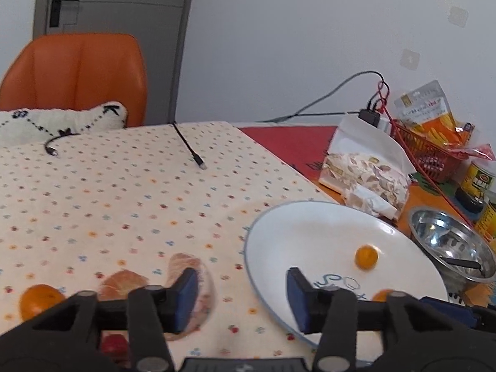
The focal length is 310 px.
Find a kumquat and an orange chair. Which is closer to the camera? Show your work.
Kumquat: at (366, 257), depth ≈ 30.3 cm
Orange chair: at (75, 76), depth ≈ 77.1 cm
Depths: 30.3 < 77.1
Closer to the camera: kumquat
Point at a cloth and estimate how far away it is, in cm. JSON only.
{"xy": [81, 194], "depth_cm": 33.7}
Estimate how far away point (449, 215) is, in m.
0.361
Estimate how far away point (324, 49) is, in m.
0.939
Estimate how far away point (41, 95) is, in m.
0.736
